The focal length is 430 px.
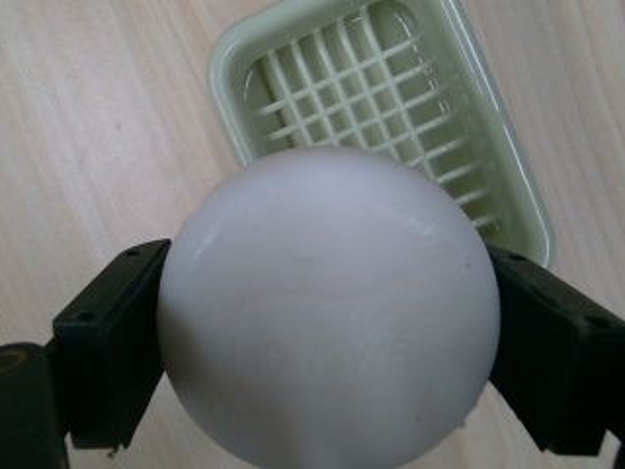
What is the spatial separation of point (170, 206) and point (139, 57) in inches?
2.43

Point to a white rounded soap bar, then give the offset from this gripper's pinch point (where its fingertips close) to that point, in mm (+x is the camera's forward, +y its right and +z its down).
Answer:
(329, 313), offset (-43, 4, 6)

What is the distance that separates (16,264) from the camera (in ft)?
0.57

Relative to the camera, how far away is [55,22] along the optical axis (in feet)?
0.54

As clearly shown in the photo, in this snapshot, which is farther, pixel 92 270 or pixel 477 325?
pixel 92 270

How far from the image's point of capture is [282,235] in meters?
0.07

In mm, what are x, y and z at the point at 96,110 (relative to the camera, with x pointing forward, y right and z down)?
(168, -89, -51)

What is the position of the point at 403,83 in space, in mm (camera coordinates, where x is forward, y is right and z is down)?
(151, 31, -53)

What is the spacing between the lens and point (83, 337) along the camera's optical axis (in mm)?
61

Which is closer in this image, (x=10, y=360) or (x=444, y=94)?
(x=10, y=360)

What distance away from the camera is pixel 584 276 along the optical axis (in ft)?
0.59

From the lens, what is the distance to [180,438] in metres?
0.18

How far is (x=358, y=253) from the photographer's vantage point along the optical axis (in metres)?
0.07

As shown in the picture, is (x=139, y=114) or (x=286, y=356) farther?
(x=139, y=114)

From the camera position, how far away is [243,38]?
0.444ft

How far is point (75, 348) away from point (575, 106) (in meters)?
0.19

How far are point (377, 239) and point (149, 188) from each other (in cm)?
13.0

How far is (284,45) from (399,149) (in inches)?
2.15
